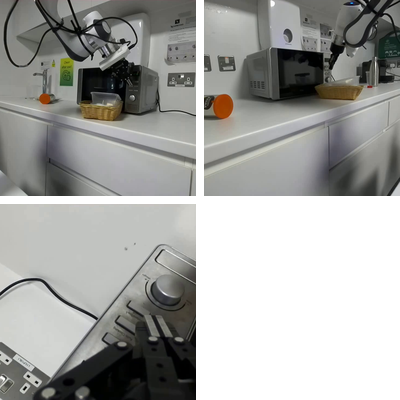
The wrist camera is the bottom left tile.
The knob near (168,289) is approximately 3.1 centimeters in width.
Measured from the camera, the closer of the knob near (168,289) and the control panel near (91,347) is the control panel.
